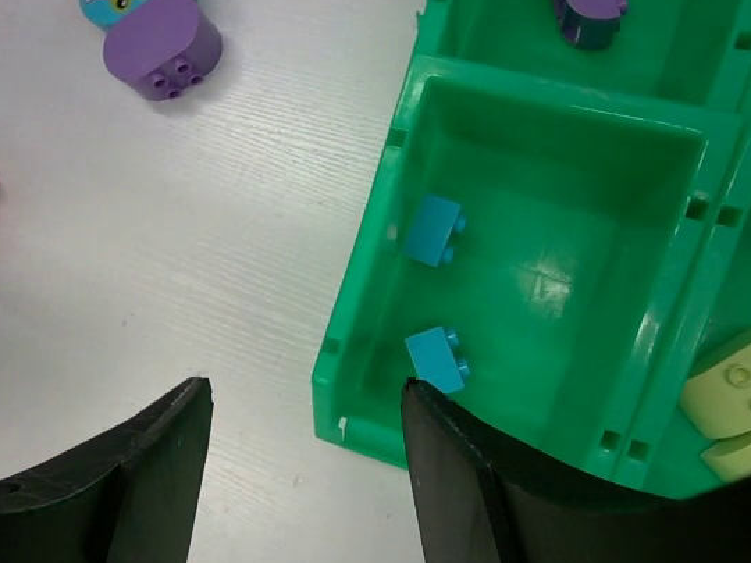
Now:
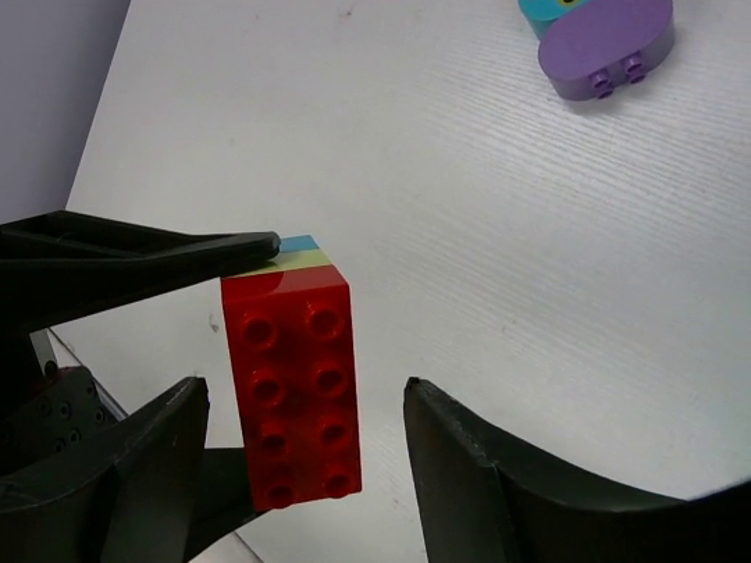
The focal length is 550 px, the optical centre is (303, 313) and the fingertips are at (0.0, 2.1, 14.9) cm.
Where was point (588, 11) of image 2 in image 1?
[138, 17]
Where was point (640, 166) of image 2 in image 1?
[211, 157]
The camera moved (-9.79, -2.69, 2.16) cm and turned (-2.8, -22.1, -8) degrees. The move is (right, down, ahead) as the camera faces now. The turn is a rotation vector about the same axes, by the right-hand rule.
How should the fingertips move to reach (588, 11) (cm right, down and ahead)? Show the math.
Same point in image 1: (138, 17)
Lens distortion: small
Without the rotation = (138, 17) rotated by (2.8, 22.1, 8) degrees = (397, -16)
Disparity in x = 397 - 588 = -191 px
Pixels from centre = 397 - 303 = 94 px
Depth = (focal length · move right - pixels from centre · move ahead) / disparity = (550 · (-9.79) - 94 · 2.16) / (-191) = (-5384.5 - 203.04) / (-191) = -5587.54 / (-191) = 29.3 cm
Right of the camera ≈ 15.5 cm
Down from the camera ≈ -16.4 cm
Offset = (right, down, depth) - fingertips = (15.5, -16.4, 29.3) - (0.0, 2.1, 14.9) = (15.5, -18.5, 14.4) cm
Would closing now pinch that exact spot? no
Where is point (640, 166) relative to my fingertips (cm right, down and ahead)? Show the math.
Same point in image 1: (211, 157)
Lens distortion: small
Without the rotation = (211, 157) rotated by (2.8, 22.1, 8) degrees = (451, 128)
Disparity in x = 451 - 640 = -189 px
Pixels from centre = 451 - 303 = 148 px
Depth = (focal length · move right - pixels from centre · move ahead) / disparity = (550 · (-9.79) - 148 · 2.16) / (-189) = (-5384.5 - 319.68) / (-189) = -5704.18 / (-189) = 30.2 cm
Right of the camera ≈ 18.7 cm
Down from the camera ≈ -8.2 cm
Offset = (right, down, depth) - fingertips = (18.7, -8.2, 30.2) - (0.0, 2.1, 14.9) = (18.7, -10.3, 15.3) cm
Would closing now pinch that exact spot? no
